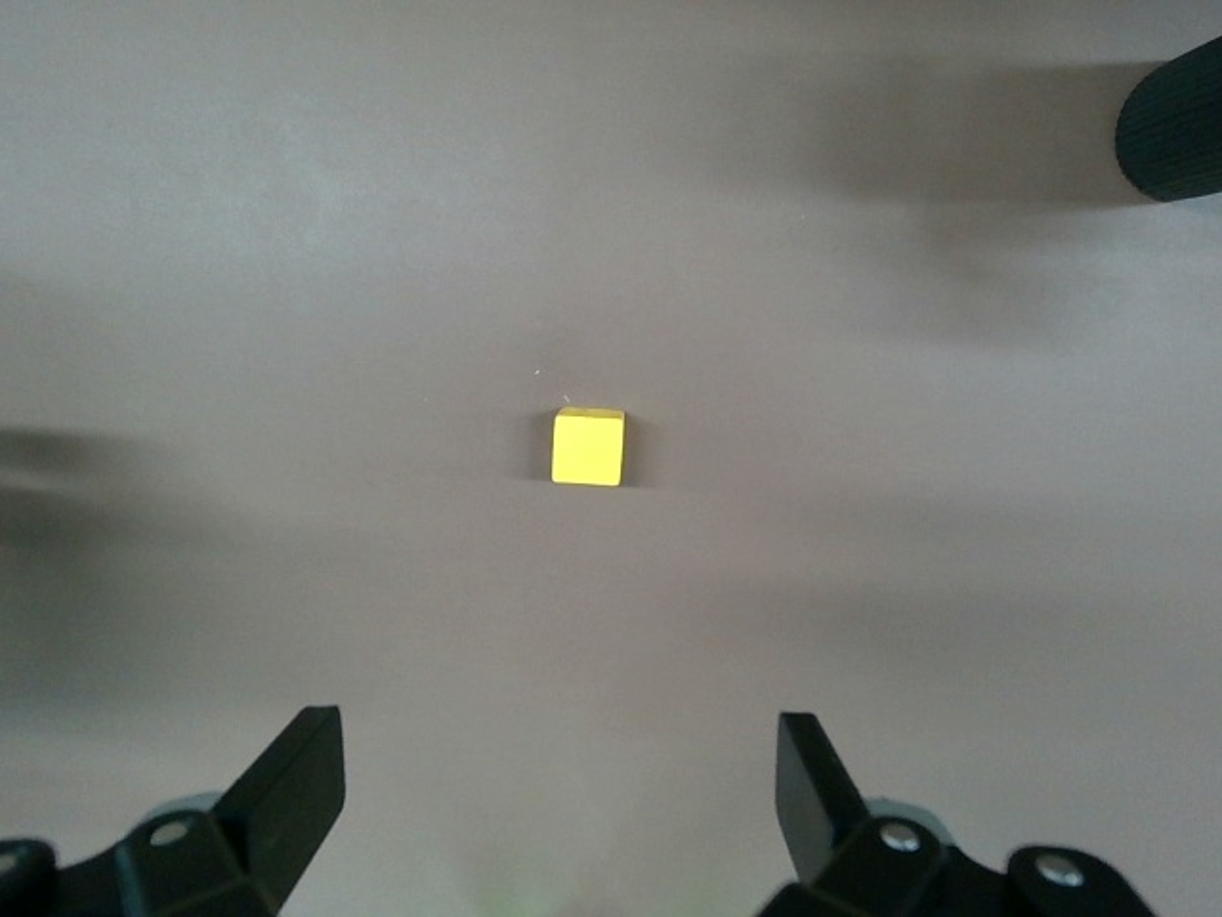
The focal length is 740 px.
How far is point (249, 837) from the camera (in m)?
0.11
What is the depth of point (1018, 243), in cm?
54.4
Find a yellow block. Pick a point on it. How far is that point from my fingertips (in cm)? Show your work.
Where the fingertips would meet: at (567, 730), depth ≈ 16.4 cm
Yellow block: at (587, 444), depth ≈ 53.2 cm
Forward = object depth − fingertip depth = 53.2 − 16.4 = 36.8 cm
Right of the fingertips ≈ -1.0 cm
Down from the fingertips ≈ -7.2 cm
Total distance = √(forward² + right² + down²) = √(36.8² + (-1.0)² + (-7.2)²) = 37.5 cm
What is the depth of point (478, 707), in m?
0.63
